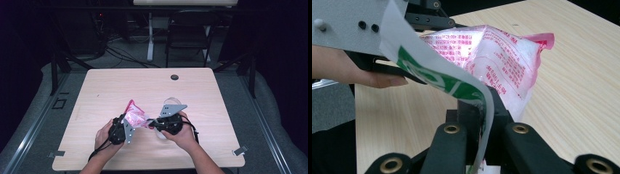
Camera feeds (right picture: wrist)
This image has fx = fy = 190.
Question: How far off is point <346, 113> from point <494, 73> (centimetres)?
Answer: The vector from point <494, 73> to point <346, 113> has a length of 119.2 centimetres.

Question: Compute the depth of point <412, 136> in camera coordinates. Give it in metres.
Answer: In this image, the depth of point <412, 136> is roughly 0.260 metres.

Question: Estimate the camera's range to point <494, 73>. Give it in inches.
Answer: The camera is separated from point <494, 73> by 5.2 inches.

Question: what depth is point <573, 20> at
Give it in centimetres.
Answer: Looking through the camera, point <573, 20> is about 47.6 centimetres away.

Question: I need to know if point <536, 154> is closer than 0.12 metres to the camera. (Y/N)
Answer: Y

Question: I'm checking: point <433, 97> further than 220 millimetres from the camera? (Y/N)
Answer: Y

